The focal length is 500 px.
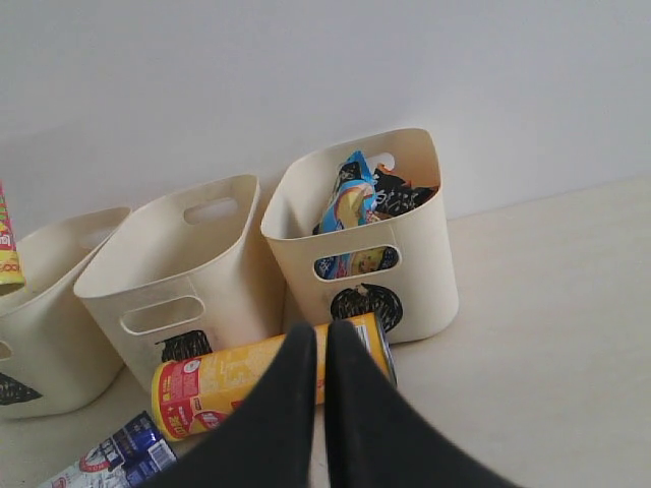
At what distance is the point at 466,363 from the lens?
44.7cm

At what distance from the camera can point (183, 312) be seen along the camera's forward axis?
487 mm

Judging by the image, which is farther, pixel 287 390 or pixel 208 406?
pixel 208 406

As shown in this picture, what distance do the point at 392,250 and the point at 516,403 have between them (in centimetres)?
15.6

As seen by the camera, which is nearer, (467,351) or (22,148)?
(467,351)

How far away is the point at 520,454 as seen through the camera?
35.6cm

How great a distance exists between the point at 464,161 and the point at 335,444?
0.600 metres

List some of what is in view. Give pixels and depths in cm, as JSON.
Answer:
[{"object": "yellow chip tube", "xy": [239, 381], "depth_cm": 43.2}]

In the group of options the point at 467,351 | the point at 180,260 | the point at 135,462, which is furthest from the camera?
the point at 180,260

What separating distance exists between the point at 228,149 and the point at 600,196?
0.474m

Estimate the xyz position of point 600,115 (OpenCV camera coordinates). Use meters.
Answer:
(0.333, -0.128, 0.608)

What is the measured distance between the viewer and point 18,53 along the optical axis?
62.8 cm

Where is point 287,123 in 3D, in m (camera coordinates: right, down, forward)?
(-0.046, -0.127, 0.643)

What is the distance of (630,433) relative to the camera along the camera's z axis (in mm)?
346

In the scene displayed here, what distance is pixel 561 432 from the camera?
362 millimetres

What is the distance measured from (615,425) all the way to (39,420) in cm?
56.6

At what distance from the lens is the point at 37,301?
0.502 meters

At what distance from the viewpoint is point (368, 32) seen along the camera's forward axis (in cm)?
58.3
